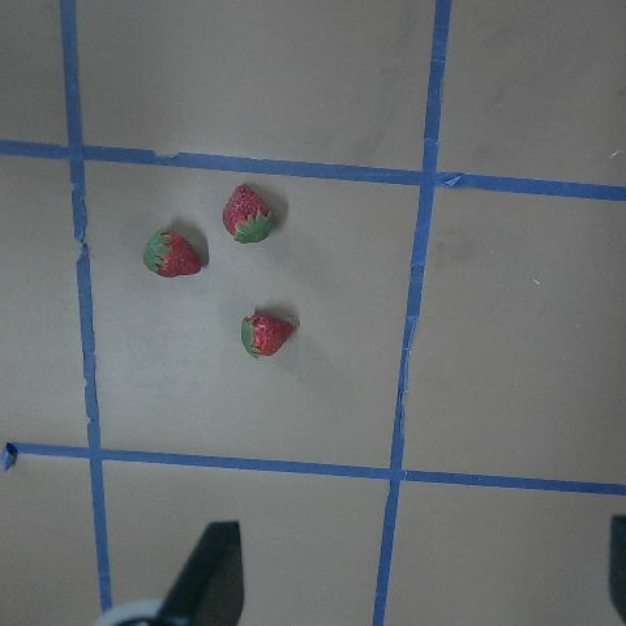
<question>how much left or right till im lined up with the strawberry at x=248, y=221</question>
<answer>Left by 9.9 centimeters</answer>
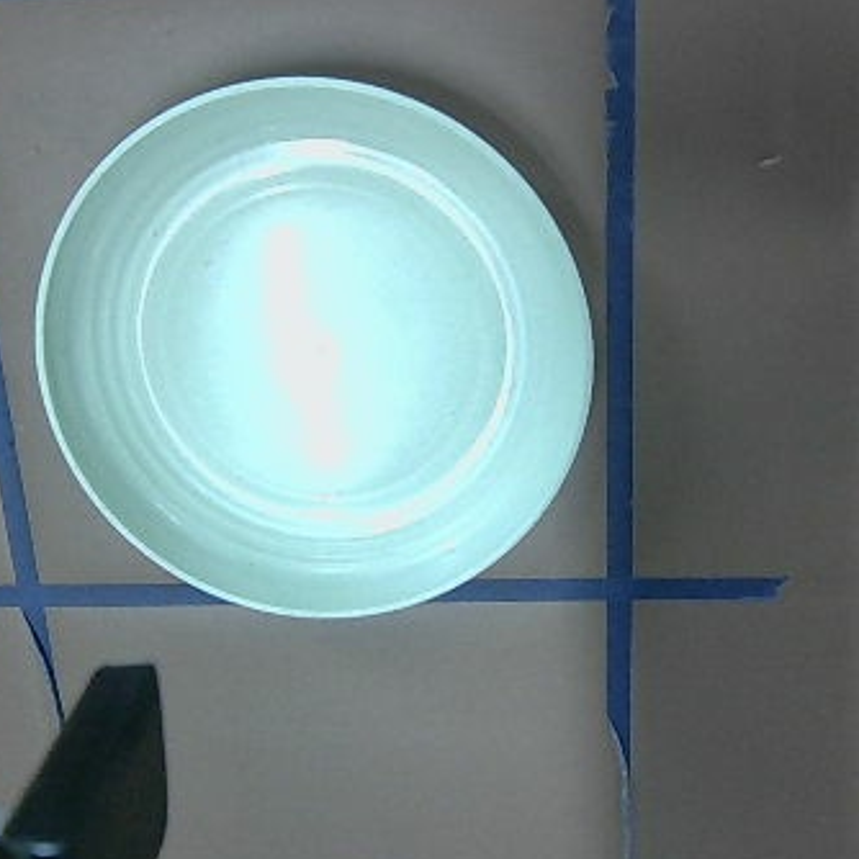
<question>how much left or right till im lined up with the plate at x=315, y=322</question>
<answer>Left by 6.1 centimeters</answer>
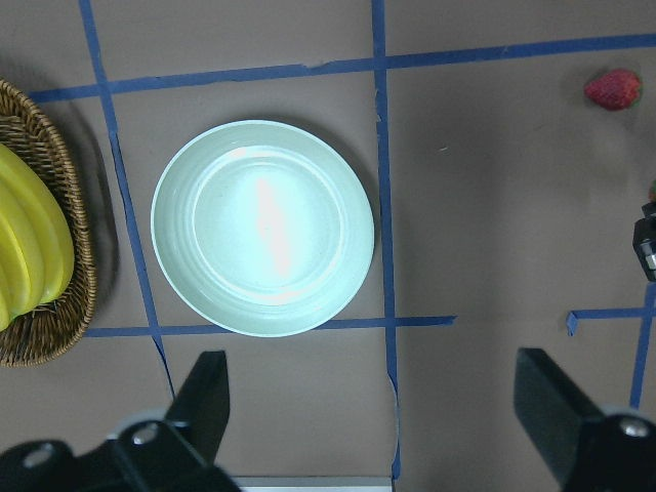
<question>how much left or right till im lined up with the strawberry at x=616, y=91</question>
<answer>Right by 19.5 centimeters</answer>
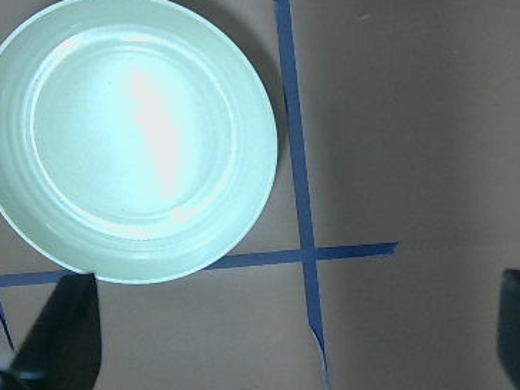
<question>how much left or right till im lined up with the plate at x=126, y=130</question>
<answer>Left by 10.0 centimeters</answer>
